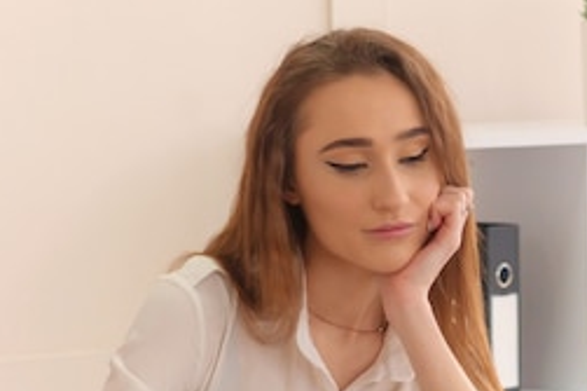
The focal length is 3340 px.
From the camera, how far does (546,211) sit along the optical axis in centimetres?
542

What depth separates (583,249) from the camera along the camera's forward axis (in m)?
5.31

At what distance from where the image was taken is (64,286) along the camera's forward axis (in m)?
5.17

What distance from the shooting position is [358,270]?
12.4 ft

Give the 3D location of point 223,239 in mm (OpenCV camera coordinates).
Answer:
(-79, 50, 3782)

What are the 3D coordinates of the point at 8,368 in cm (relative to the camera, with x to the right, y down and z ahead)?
(-43, 26, 507)

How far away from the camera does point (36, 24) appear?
510 centimetres

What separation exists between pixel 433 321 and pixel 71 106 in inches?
62.2

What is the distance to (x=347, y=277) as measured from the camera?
3.76 m

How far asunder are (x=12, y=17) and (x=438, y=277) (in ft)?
4.69

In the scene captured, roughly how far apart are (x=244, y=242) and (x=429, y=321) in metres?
0.23

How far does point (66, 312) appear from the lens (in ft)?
17.0

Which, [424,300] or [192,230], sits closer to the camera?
[424,300]

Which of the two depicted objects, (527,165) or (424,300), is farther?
(527,165)

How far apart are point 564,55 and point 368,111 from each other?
6.99 feet

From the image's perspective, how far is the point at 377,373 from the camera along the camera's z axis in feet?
12.2

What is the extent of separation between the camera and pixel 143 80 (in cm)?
524

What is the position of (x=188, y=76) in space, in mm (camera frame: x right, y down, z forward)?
(-167, -189, 5293)

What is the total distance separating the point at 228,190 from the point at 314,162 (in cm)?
166

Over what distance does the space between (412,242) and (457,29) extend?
6.48ft
